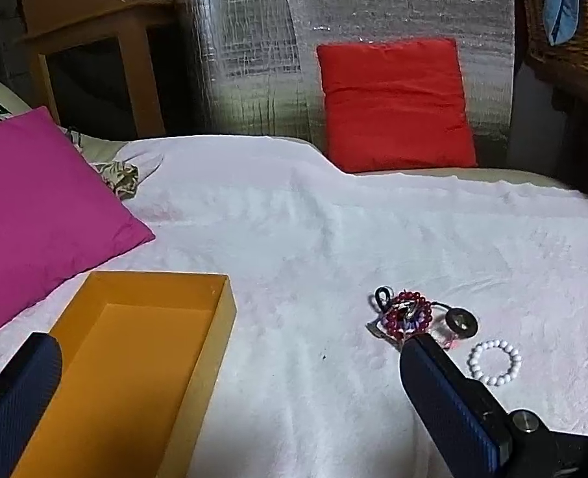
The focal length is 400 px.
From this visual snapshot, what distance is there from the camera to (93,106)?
102.7 centimetres

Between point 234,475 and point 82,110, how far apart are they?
1.100m

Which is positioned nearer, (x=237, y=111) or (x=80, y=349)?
(x=80, y=349)

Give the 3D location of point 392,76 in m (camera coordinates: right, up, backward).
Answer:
(0.279, 0.428, -0.993)

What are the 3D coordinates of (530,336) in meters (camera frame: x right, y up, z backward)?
(0.298, -0.120, -0.424)

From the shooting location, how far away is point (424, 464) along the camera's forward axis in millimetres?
316

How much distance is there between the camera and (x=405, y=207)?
721 mm

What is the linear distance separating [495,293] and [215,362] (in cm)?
37.1

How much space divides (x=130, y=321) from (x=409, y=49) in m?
0.982

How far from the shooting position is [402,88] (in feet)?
3.215

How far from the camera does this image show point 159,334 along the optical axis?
0.469 metres

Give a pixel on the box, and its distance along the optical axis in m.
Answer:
[124, 399], 0.387 m

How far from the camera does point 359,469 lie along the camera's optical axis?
321mm

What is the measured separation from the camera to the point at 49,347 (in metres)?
0.091

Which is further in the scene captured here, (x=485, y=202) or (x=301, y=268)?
(x=485, y=202)

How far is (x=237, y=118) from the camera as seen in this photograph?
4.011 ft

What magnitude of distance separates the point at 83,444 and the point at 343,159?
2.727 feet

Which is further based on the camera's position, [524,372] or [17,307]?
[17,307]
